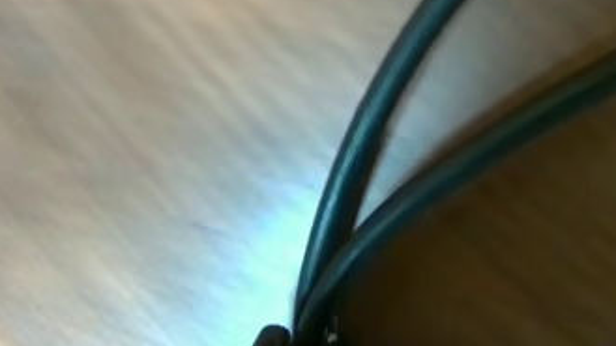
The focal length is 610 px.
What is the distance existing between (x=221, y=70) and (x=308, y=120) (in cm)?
1.6

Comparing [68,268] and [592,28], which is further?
[68,268]

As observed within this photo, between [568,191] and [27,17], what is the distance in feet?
0.312

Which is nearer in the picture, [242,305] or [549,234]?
[549,234]

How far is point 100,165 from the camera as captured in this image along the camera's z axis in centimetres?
11.2

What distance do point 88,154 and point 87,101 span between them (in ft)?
0.033

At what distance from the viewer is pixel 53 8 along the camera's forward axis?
10.6 cm

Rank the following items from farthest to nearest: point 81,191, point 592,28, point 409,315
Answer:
point 81,191, point 409,315, point 592,28

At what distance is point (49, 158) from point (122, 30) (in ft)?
0.108

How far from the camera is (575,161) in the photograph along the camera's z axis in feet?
0.247

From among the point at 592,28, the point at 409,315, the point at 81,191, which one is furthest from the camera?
the point at 81,191

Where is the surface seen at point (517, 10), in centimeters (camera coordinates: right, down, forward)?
(2.6, -2.0, 7.3)

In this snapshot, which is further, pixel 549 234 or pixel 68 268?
pixel 68 268

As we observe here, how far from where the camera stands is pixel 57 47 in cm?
10.8

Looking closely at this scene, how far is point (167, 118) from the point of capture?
0.335ft

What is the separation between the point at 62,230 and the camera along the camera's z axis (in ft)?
0.400

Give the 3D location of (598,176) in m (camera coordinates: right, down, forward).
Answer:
(0.036, 0.000, 0.075)

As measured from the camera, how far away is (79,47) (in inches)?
4.17

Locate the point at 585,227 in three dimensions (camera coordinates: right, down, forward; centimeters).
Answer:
(3.5, 0.7, 7.7)

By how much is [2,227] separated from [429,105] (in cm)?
9.8

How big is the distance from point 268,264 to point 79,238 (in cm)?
4.3

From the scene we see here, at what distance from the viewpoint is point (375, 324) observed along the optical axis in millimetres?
93

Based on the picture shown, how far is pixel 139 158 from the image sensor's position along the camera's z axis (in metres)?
0.107
